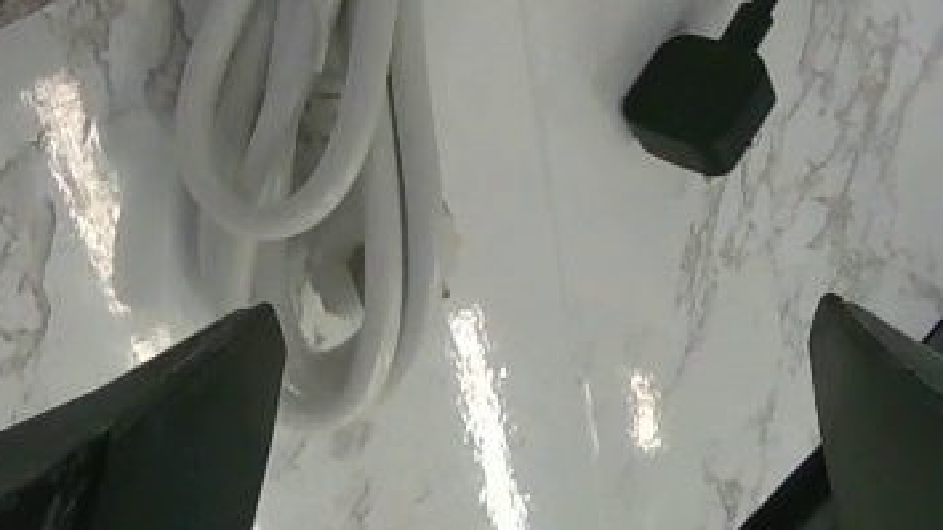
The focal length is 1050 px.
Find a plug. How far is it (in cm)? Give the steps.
Location: (699, 105)
Endpoints: (662, 158), (760, 12)
Span in the image = sqrt((760 - 662)^2 + (158 - 12)^2) = 176 px
True span: about 5.3 cm
Depth = focal length * true span / span in the image = 1050 * 5.3 / 176 = 31.6 cm
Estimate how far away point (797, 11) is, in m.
0.36
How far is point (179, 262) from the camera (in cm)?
21.8
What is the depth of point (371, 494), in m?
0.28
